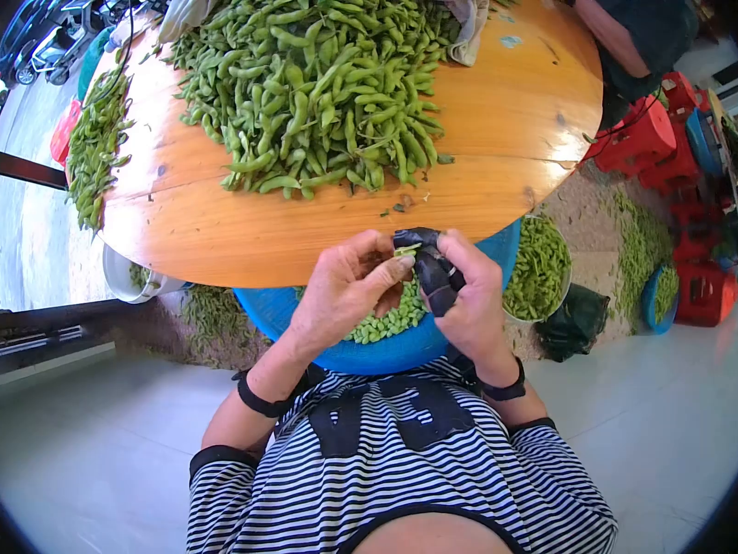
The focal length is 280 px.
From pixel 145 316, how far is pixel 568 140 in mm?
1609

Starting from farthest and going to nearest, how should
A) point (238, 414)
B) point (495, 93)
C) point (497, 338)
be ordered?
1. point (495, 93)
2. point (238, 414)
3. point (497, 338)

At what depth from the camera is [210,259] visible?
0.295 metres

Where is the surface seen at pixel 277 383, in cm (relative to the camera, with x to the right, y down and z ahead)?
(-8.9, 10.5, 25.3)

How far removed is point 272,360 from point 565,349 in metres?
1.338

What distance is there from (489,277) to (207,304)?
1.132 metres

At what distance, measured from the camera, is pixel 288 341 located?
9.44 inches

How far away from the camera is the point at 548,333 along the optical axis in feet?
3.536

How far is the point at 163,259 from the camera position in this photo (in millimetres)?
294

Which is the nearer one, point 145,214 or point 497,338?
point 497,338

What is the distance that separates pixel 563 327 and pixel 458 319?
1181 millimetres

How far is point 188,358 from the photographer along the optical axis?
3.407 feet

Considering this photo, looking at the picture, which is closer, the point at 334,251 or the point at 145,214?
the point at 334,251

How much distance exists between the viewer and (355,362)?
1.291 feet

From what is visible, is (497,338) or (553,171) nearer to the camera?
(497,338)

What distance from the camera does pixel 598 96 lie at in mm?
290

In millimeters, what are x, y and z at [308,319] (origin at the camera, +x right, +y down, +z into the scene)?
(-51, 36, 232)

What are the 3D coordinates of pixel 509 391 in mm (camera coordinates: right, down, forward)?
(158, 130, 273)

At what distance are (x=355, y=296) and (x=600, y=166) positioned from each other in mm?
1650

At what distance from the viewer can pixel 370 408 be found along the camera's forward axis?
0.292 metres

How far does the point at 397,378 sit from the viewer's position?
362 mm

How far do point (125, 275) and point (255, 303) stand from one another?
0.895 meters

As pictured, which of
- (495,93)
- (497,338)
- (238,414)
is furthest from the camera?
(495,93)
